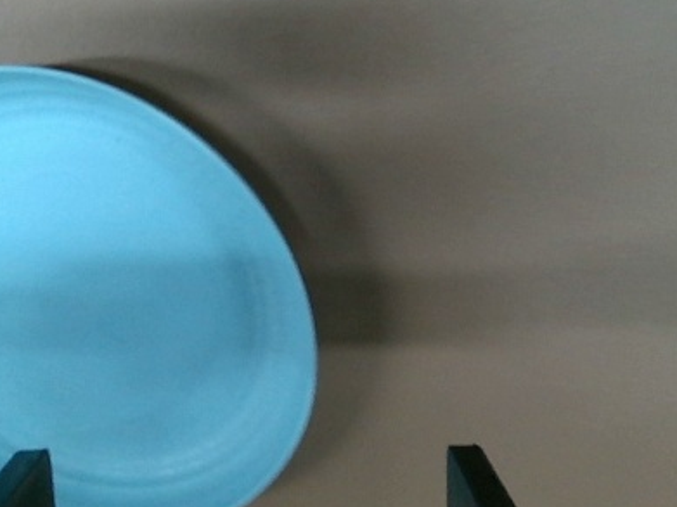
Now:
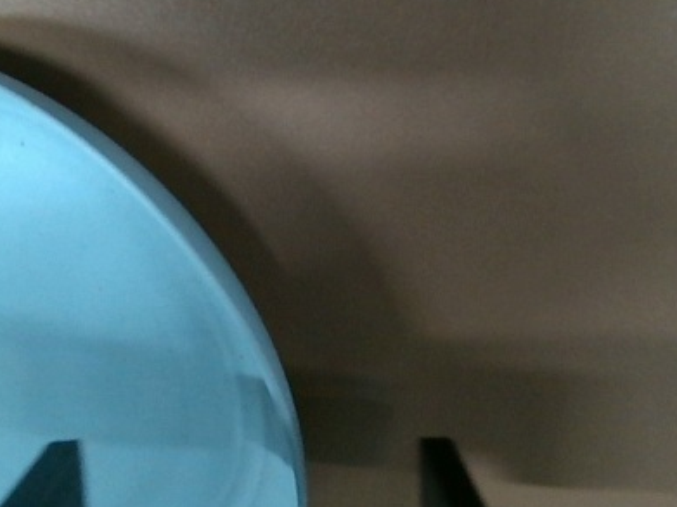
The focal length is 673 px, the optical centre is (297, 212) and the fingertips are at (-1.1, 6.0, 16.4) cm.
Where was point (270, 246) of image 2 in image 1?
[288, 198]
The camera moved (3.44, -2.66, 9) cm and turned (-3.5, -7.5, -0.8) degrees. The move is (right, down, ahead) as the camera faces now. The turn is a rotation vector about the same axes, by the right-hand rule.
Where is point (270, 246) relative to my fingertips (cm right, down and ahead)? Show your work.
Match in image 1: (288, 198)
Lens distortion: small
Without the rotation = (288, 198) rotated by (3.5, 7.5, 0.8) degrees = (377, 157)
Disparity in x = 377 − 270 = 107 px
Pixels from centre = 377 − 297 = 80 px
Depth = (focal length × move right − pixels from centre × move ahead) ÷ disparity = (673 × 3.44 − 80 × 9) ÷ 107 = (2315.12 − 720) ÷ 107 = 1595.12 ÷ 107 = 14.9 cm
Right of the camera = (x − centre x) × depth ÷ focal length = (270 − 297) × 14.9 ÷ 673 = -0.6 cm
Down from the camera = (y − centre y) × depth ÷ focal length = (246 − 212) × 14.9 ÷ 673 = 0.8 cm
From the fingertips = (right, down, depth) − fingertips = (-0.6, 0.8, 14.9) − (-1.1, 6.0, 16.4) = (0.5, -5.2, -1.5) cm
Between the fingers? no
